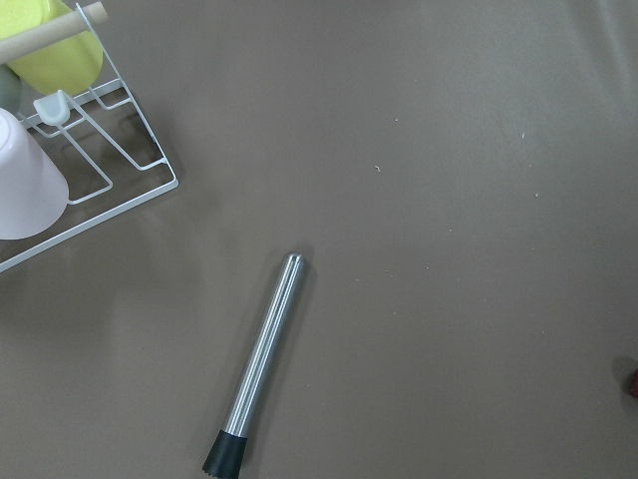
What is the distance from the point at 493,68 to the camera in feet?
1.806

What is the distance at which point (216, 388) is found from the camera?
1.401ft

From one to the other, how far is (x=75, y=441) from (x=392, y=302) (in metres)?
0.314

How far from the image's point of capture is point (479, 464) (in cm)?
43.2

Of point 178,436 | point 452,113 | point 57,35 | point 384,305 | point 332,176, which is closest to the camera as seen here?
point 57,35

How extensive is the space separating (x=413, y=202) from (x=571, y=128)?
0.714ft

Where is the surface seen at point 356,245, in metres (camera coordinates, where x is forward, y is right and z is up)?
(0.476, 0.038, -0.004)

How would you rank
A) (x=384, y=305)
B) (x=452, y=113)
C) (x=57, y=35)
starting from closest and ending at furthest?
(x=57, y=35)
(x=384, y=305)
(x=452, y=113)

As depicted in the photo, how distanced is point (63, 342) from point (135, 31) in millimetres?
341

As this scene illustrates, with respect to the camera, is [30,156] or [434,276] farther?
[434,276]

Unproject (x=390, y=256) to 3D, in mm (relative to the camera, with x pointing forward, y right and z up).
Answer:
(477, 73, -15)

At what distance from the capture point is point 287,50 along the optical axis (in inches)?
20.82

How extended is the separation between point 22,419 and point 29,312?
0.307 feet

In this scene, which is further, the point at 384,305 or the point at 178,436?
the point at 384,305

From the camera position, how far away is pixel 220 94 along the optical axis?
50.6cm

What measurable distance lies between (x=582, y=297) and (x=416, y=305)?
0.180m

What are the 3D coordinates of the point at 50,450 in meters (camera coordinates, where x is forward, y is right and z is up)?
(0.400, -0.233, -0.180)

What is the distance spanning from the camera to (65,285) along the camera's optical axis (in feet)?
1.434

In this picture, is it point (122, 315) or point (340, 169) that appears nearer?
point (122, 315)

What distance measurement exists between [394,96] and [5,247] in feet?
1.410

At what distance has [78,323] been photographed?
1.409ft

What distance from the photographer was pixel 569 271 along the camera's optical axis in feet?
1.613

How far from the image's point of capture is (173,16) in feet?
1.724
